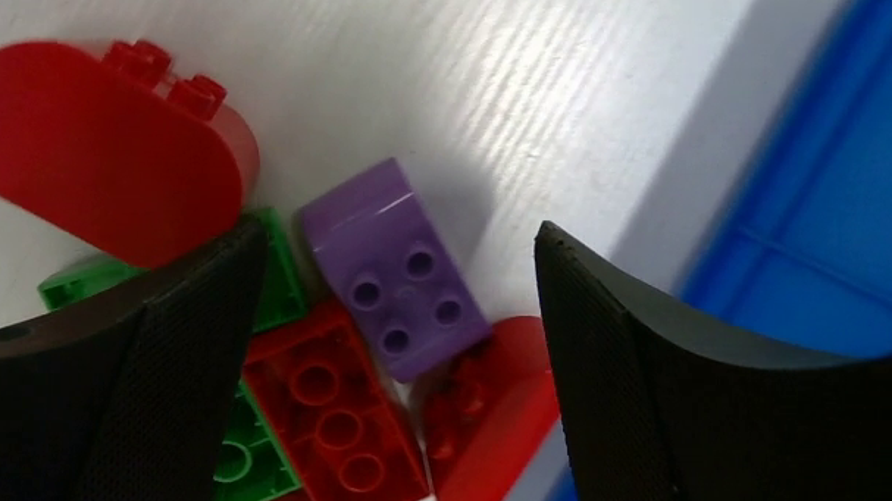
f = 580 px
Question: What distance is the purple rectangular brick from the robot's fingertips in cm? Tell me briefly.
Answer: 0.9 cm in a straight line.

